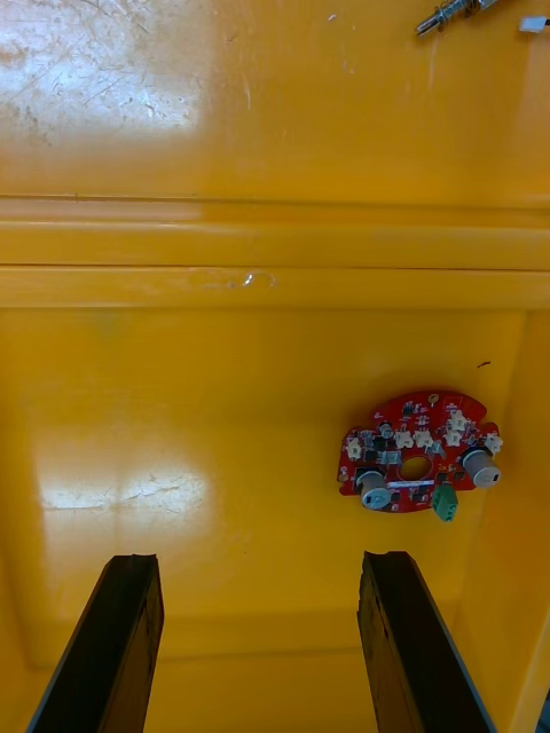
1. Is the spot at x=484, y=355 located more distant from the camera compared to the spot at x=50, y=651?
No
2. Under 6 inches from the camera, the spot at x=196, y=502?
No
3. Give me the depth of the spot at x=299, y=654.
Approximately 12.7 inches
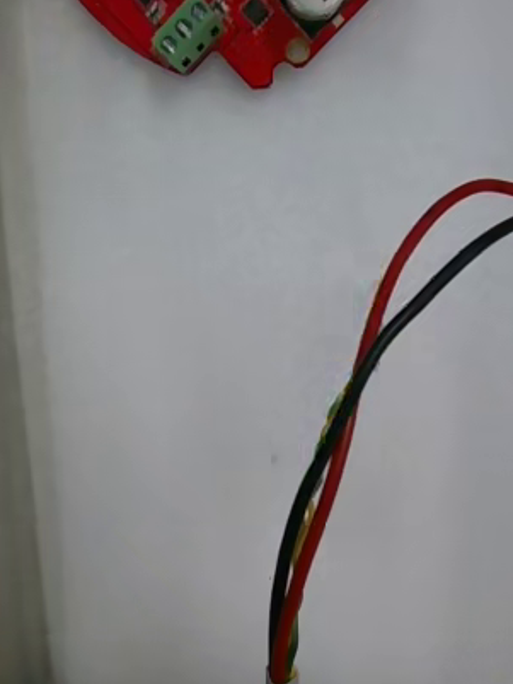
4. Under 10 inches from the camera, the spot at x=43, y=227?
Yes
5. Give me the depth of the spot at x=430, y=149.
Approximately 7.3 inches
